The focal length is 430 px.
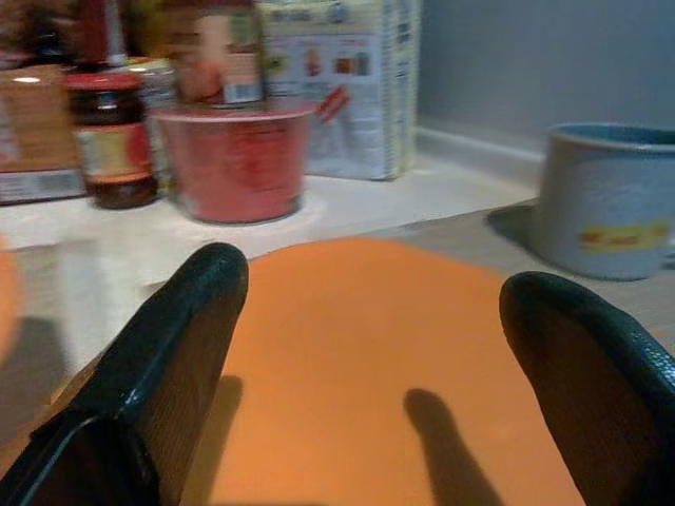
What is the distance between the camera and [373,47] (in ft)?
1.24

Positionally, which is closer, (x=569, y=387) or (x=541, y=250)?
(x=569, y=387)

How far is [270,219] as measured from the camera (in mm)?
348

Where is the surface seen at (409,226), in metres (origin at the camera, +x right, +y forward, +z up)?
(0.052, 0.339, 0.020)

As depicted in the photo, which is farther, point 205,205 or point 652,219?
point 205,205

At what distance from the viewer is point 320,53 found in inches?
15.65

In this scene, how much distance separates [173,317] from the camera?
0.07m

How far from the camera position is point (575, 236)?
0.830ft

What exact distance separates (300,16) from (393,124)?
13.2 centimetres

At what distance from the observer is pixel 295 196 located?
359 mm

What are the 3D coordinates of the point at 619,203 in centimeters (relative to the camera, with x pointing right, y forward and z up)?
(15.3, 23.5, 2.7)

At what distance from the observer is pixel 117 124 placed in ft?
1.14

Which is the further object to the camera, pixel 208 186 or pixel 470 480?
pixel 208 186

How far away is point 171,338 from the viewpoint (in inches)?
2.56

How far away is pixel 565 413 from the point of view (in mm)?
79

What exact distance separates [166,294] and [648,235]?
0.27m

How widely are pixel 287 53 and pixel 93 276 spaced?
0.904ft

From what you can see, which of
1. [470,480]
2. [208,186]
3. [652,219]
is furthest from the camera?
[208,186]

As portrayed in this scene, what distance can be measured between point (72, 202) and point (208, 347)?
0.39 meters

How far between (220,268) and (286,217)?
272mm

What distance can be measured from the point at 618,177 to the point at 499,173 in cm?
21.5

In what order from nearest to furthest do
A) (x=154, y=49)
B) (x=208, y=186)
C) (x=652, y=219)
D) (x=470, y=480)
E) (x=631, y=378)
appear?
1. (x=631, y=378)
2. (x=470, y=480)
3. (x=652, y=219)
4. (x=208, y=186)
5. (x=154, y=49)

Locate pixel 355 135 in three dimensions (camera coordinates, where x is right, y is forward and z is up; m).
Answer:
(0.012, 0.429, 0.118)
